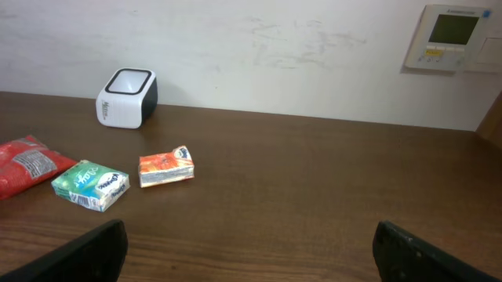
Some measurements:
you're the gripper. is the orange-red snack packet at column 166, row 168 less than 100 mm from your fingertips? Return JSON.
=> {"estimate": false}
